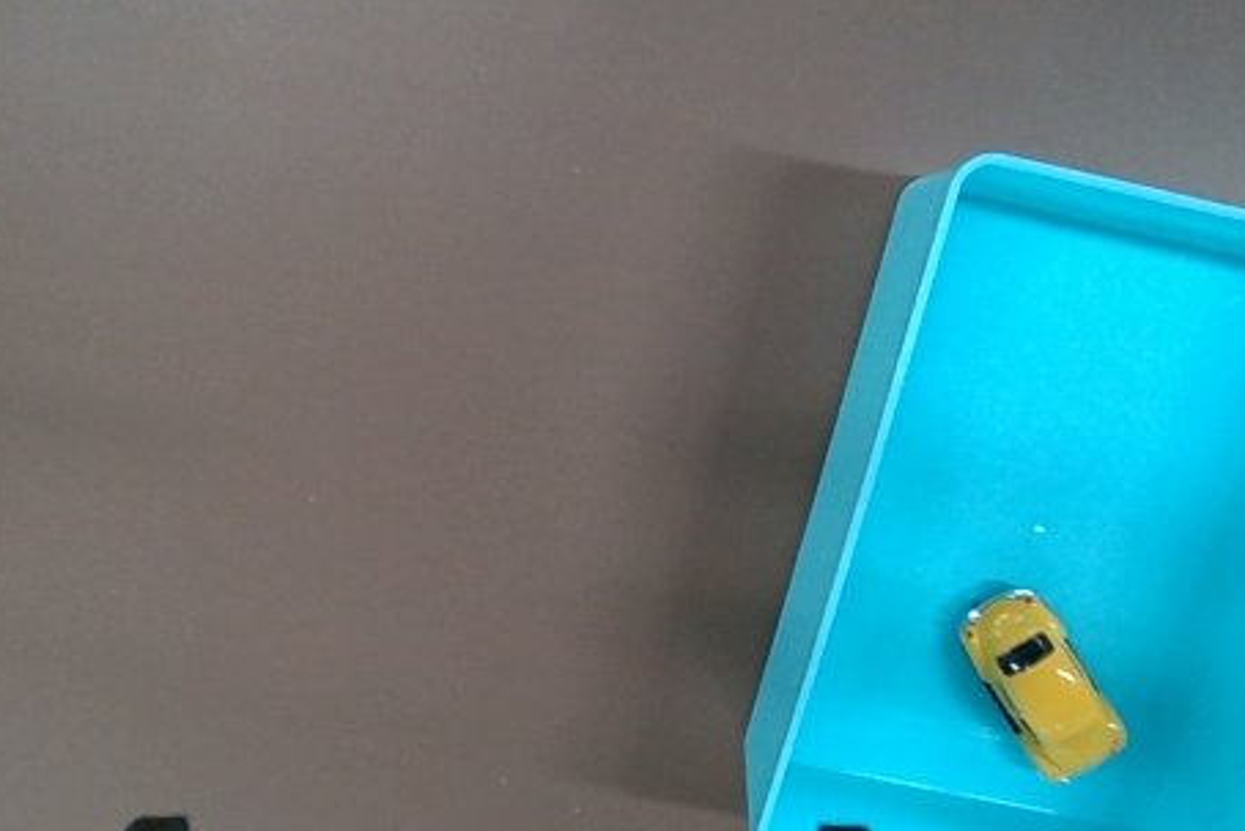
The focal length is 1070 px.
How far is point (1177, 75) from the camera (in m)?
0.464
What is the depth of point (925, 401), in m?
0.504
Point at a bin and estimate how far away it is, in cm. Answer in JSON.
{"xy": [848, 541], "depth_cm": 42.0}
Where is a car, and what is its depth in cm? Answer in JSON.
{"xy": [1043, 681], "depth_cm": 50.5}
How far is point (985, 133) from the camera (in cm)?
47.3
